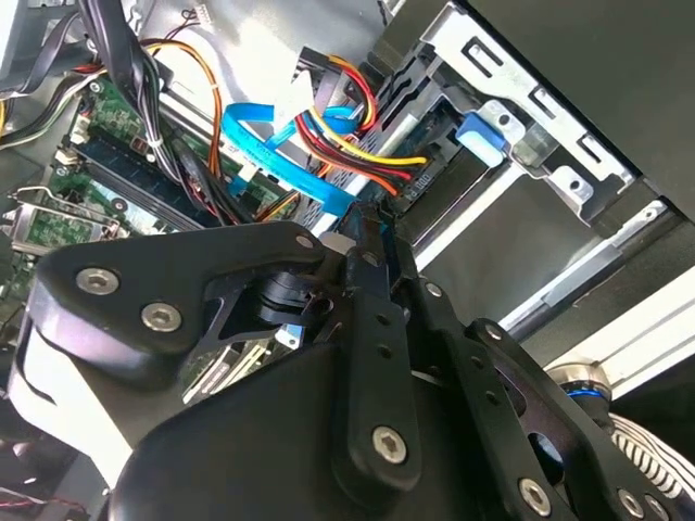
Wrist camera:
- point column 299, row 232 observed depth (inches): 4.5
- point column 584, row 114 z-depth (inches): 4.8
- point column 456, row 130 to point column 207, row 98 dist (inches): 7.9
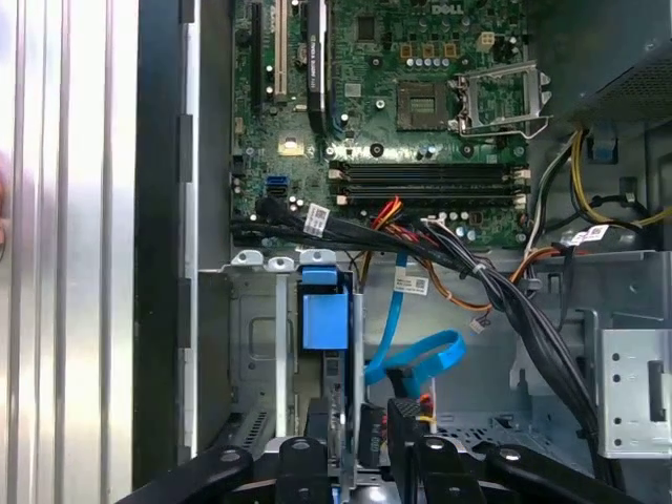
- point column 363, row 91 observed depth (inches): 13.7
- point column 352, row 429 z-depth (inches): 8.1
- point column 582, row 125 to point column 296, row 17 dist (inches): 9.8
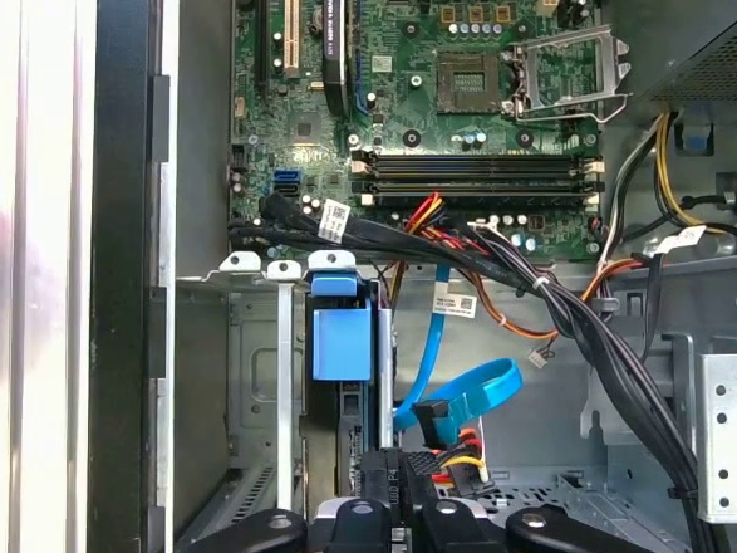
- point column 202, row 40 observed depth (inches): 10.3
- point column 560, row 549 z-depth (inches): 3.9
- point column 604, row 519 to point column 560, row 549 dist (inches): 7.8
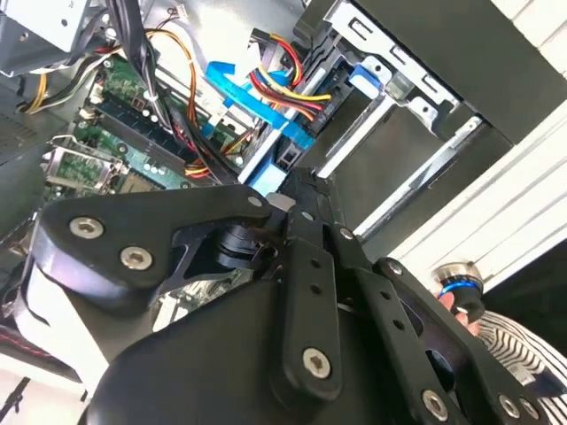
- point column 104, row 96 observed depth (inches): 13.1
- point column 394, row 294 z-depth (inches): 3.8
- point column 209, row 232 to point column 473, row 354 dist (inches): 3.0
